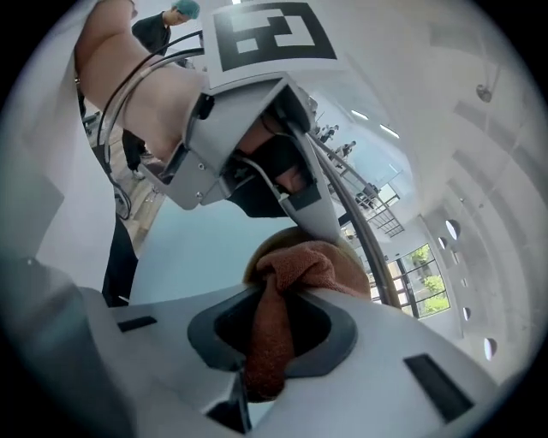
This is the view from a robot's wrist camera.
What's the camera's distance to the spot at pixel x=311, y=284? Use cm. 7.1 centimetres.
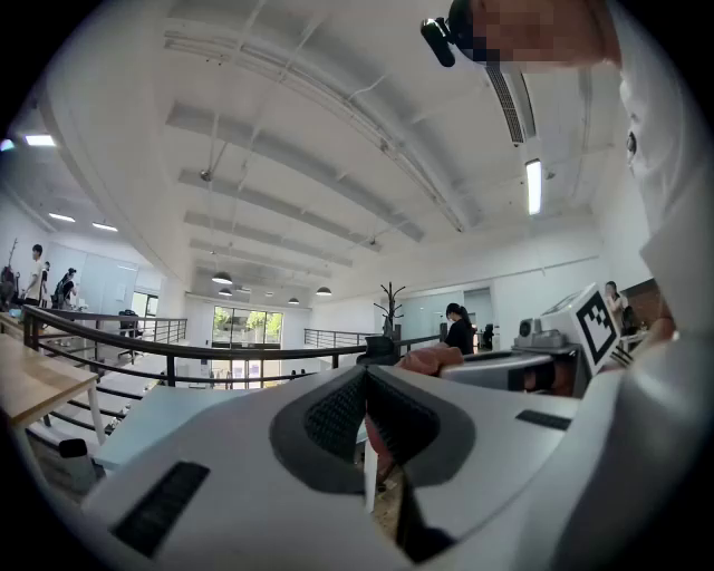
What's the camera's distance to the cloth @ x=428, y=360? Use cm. 13.7 centimetres.
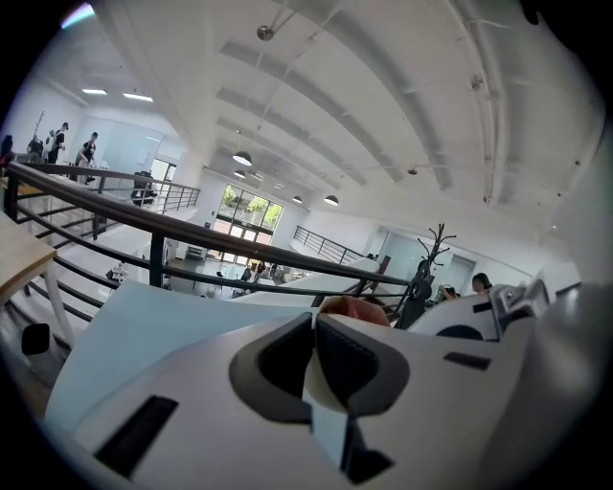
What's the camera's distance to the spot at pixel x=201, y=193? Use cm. 571.5 centimetres.
